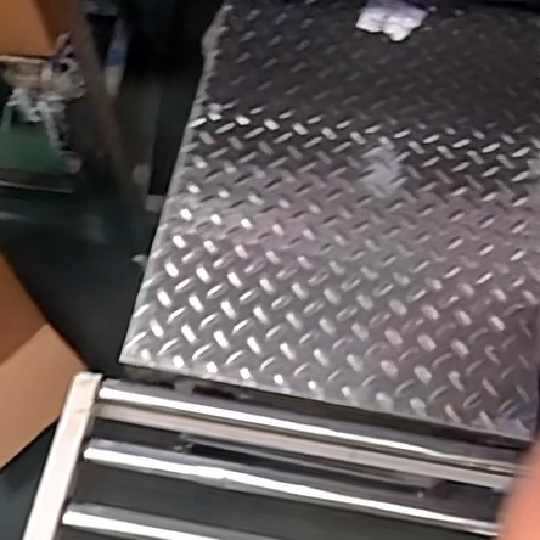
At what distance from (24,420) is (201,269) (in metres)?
0.583

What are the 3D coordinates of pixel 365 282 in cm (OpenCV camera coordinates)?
(12.4, 1.7, 97.2)

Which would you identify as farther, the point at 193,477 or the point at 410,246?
the point at 410,246

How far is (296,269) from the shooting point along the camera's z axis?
975 millimetres

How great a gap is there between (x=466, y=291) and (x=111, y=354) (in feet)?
3.130

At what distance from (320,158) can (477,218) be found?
229 mm

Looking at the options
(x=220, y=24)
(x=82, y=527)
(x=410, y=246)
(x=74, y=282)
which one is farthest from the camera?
(x=74, y=282)

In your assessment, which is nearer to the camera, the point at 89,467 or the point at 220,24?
the point at 89,467

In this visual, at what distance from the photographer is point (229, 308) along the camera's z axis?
0.949 m

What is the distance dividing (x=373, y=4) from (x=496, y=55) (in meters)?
0.206

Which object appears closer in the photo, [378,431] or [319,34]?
[378,431]

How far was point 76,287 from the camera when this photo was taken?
5.449 feet

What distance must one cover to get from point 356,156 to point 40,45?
511 millimetres

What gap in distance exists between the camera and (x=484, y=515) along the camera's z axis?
33.62 inches

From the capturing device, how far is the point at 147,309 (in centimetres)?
94.2

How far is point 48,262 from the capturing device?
5.389 ft

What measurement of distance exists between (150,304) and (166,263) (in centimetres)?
5.9

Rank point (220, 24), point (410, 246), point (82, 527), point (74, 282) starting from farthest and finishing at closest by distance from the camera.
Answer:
point (74, 282)
point (220, 24)
point (410, 246)
point (82, 527)

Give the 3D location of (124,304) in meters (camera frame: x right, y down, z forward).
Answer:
(-0.324, 0.078, 1.671)

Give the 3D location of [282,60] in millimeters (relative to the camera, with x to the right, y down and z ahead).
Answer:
(19, -309, 1116)

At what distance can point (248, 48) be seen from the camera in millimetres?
1117

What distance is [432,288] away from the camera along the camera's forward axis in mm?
974

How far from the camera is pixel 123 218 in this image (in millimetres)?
1589
